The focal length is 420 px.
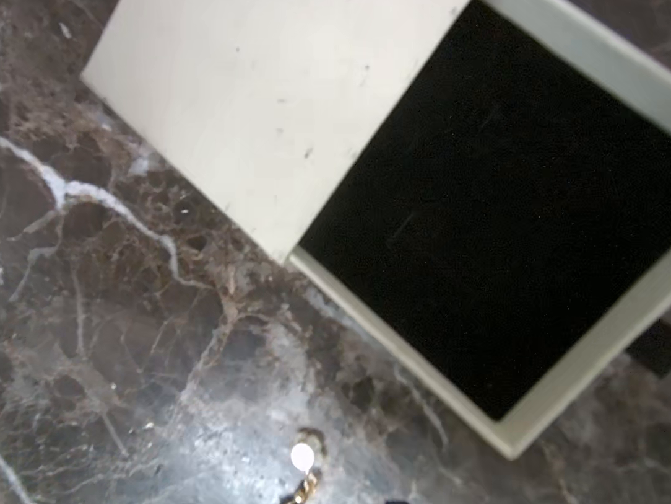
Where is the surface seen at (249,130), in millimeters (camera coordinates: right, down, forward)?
(-21, -27, 102)

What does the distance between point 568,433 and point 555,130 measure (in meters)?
0.076

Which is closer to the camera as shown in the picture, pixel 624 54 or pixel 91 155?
pixel 624 54

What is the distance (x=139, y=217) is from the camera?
14.9 centimetres

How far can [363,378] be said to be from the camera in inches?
5.14

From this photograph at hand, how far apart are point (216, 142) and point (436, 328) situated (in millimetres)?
71

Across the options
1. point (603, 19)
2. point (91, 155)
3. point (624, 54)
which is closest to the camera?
point (624, 54)

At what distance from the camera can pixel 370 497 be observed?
0.128 meters

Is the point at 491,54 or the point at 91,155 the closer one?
the point at 491,54

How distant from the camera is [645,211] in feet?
0.332

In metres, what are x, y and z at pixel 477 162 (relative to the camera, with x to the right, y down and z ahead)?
(0.034, -0.020, 0.109)

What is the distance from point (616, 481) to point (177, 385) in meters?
0.136

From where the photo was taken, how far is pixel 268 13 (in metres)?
0.103

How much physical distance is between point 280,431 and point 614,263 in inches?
4.05

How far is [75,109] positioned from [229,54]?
9.2 cm

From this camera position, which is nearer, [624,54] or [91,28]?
[624,54]

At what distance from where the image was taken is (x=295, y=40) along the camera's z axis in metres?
0.101

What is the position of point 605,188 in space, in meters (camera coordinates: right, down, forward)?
(0.060, -0.013, 0.103)

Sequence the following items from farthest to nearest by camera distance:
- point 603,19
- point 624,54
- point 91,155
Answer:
point 91,155, point 603,19, point 624,54

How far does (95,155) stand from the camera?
0.506 feet

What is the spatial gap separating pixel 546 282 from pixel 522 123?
0.036 meters

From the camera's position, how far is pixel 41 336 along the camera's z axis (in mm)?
156

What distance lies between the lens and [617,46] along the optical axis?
9.3cm
